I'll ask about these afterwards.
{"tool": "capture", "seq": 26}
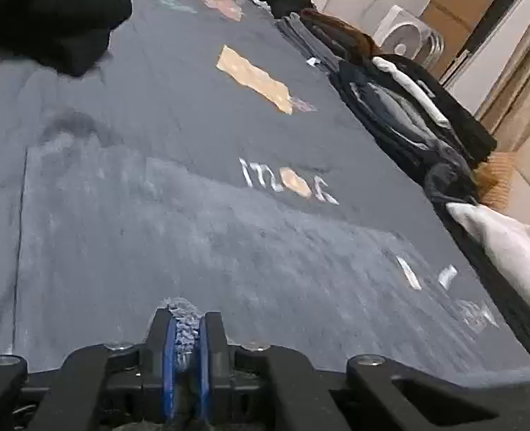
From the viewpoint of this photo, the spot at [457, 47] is 2242 mm away.
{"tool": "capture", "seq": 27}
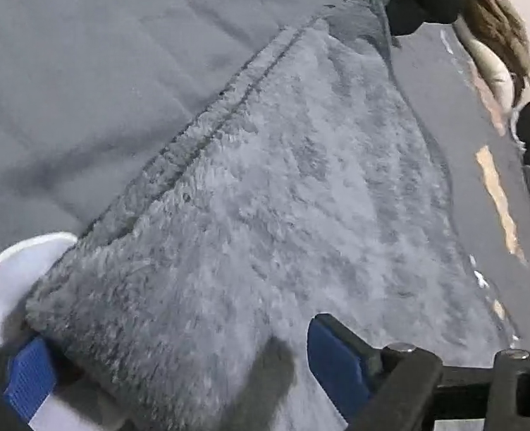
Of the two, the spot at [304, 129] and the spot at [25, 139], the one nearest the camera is the spot at [25, 139].
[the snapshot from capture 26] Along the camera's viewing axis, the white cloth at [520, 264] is 926 mm out.
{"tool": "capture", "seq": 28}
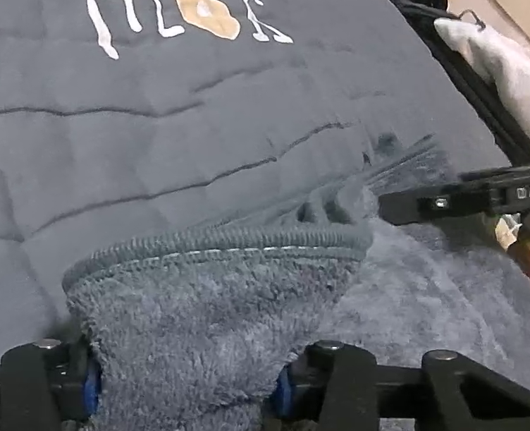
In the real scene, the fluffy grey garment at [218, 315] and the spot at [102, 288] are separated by 31 mm, point to point.
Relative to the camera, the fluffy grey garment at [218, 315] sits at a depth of 136 mm.
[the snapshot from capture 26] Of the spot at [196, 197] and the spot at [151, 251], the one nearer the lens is the spot at [151, 251].
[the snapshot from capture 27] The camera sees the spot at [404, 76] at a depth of 611 mm.
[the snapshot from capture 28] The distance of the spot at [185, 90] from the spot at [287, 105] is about 86 mm.
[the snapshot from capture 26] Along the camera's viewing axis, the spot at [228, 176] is 710 mm out.
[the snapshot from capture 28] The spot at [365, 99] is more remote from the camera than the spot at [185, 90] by 150 mm.
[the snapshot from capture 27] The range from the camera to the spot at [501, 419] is 74 mm.
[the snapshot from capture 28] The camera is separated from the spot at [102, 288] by 129 mm.
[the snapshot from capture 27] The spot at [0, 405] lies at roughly 71 mm from the camera.
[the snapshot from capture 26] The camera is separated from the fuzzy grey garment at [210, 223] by 574 mm.
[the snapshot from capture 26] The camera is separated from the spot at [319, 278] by 614 mm.
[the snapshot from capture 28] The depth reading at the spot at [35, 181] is 190 mm.
